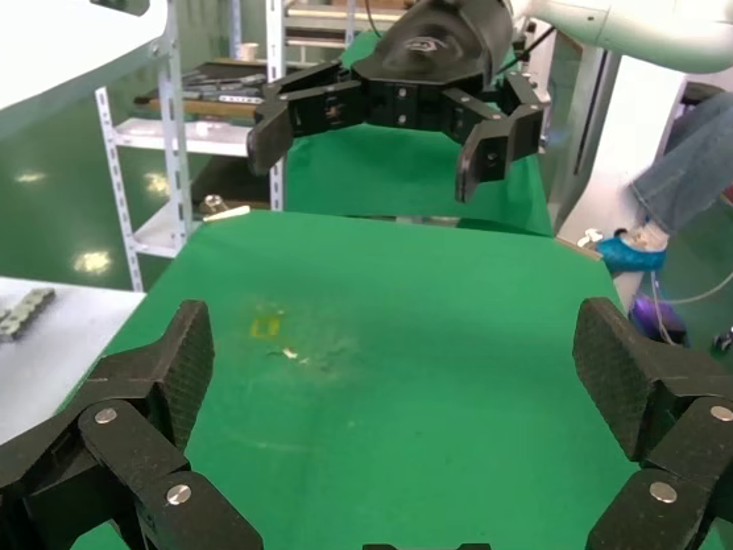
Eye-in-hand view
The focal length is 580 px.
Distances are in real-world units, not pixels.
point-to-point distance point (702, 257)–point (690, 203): 3.2 feet
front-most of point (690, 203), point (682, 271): Point (690, 203)
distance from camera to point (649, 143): 6.1 feet
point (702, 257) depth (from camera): 8.6 feet
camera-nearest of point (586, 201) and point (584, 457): Point (584, 457)
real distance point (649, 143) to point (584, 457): 5.3 feet
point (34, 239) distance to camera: 7.5 feet
